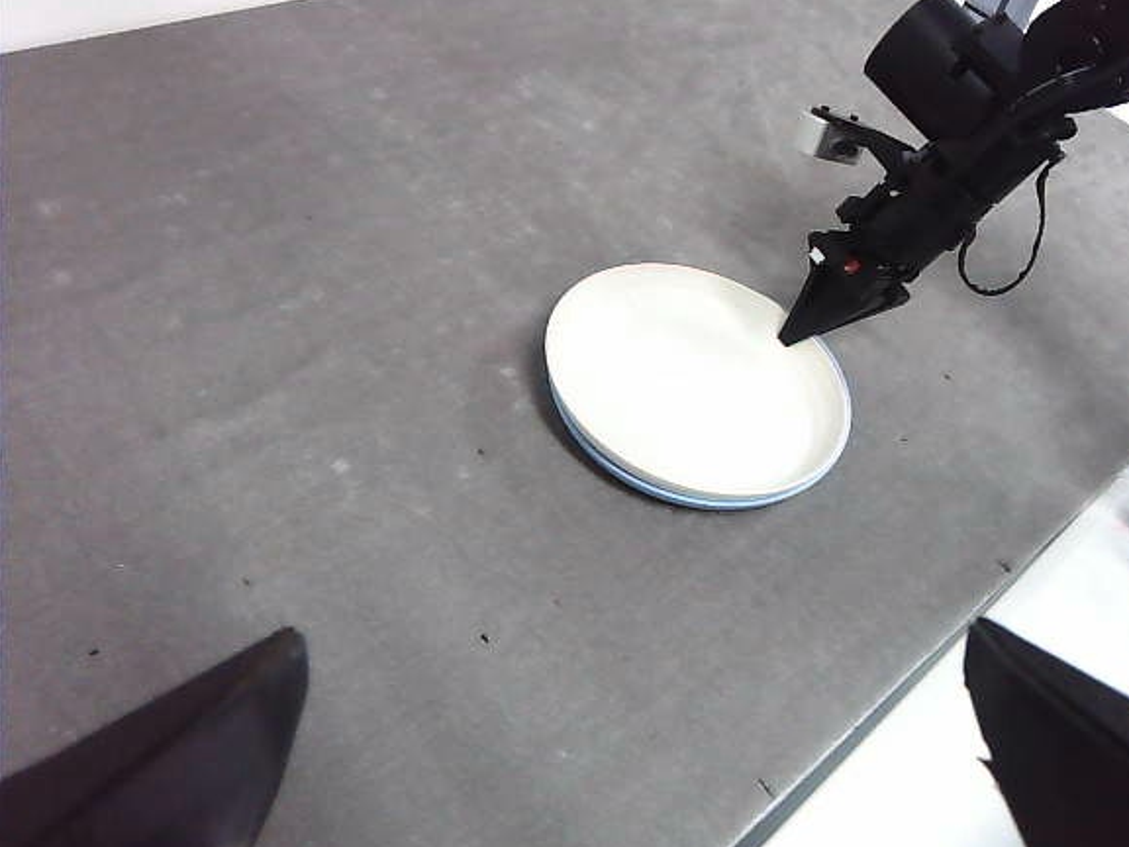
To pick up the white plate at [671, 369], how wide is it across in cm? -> about 20.5 cm
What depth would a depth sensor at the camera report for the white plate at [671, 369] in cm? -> about 59.3 cm
